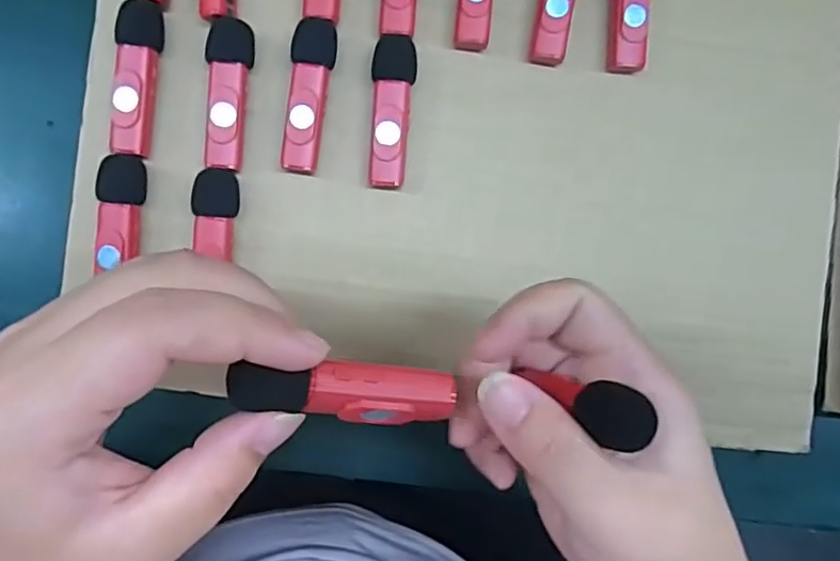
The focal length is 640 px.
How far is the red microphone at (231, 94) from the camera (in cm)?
27.6
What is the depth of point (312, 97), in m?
0.27
